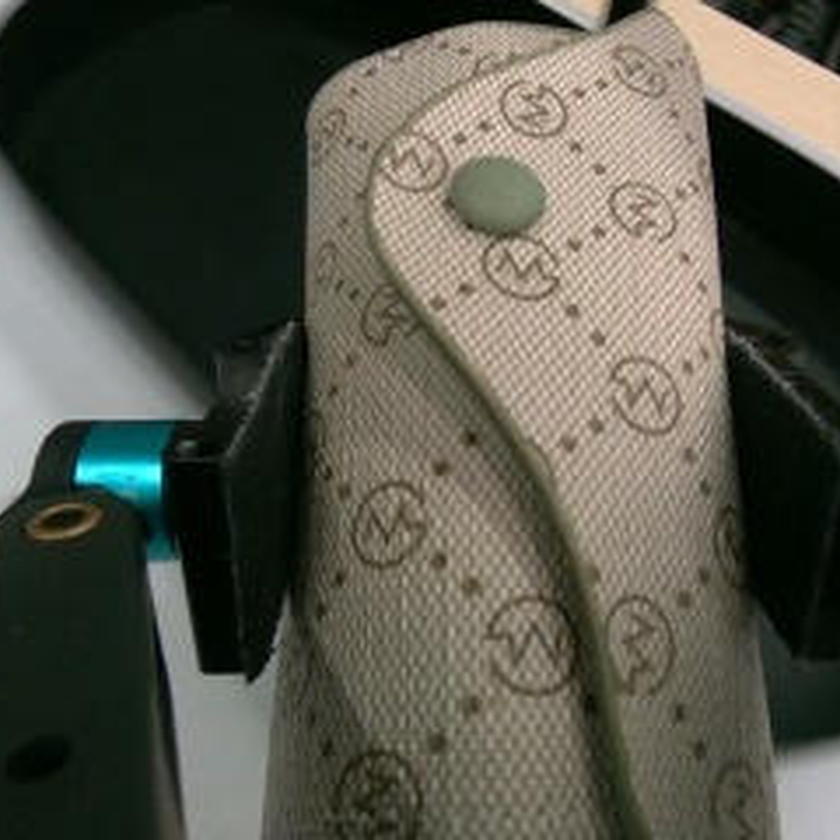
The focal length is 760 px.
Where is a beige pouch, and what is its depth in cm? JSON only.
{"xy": [519, 694], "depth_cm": 7.5}
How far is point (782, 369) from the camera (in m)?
0.09
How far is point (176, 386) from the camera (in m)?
0.18
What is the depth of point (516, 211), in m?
0.09
